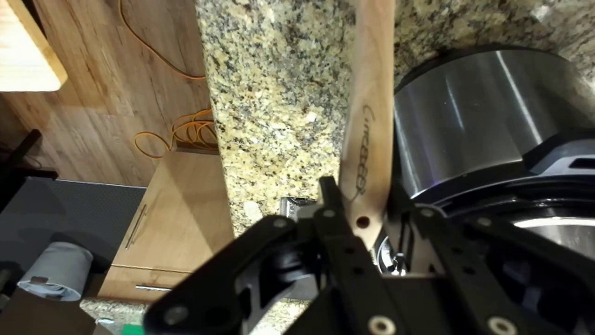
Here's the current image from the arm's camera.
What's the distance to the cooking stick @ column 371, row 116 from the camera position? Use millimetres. 147 millimetres
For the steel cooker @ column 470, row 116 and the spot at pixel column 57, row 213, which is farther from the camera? the spot at pixel column 57, row 213
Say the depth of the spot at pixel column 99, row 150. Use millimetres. 1892 millimetres
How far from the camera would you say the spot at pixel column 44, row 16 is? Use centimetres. 132.0 centimetres
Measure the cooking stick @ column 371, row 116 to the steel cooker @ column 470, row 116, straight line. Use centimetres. 17.2 centimetres
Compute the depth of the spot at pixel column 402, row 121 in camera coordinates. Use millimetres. 331 millimetres
